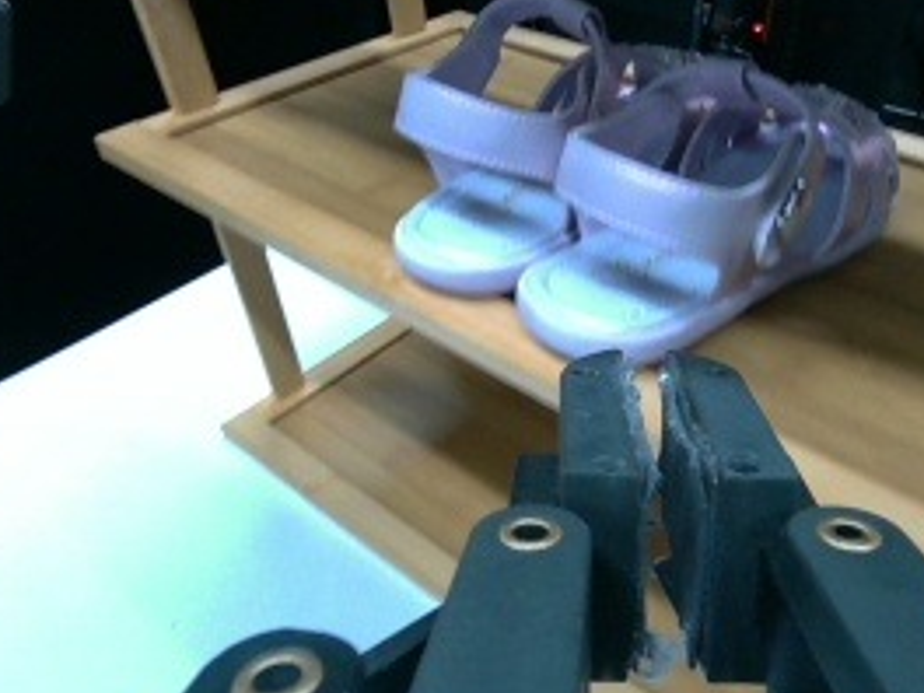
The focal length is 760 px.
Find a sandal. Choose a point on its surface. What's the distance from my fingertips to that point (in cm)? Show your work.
Where the fingertips would meet: pixel (636, 411), depth ≈ 11.2 cm
Sandal: pixel (708, 148), depth ≈ 24.0 cm
Forward = object depth − fingertip depth = 24.0 − 11.2 = 12.8 cm
Right of the fingertips ≈ 3.3 cm
Down from the fingertips ≈ -7.5 cm
Total distance = √(forward² + right² + down²) = √(12.8² + 3.3² + (-7.5)²) = 15.2 cm
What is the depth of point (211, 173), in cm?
30.5
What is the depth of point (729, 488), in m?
0.078
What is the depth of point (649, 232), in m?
0.188
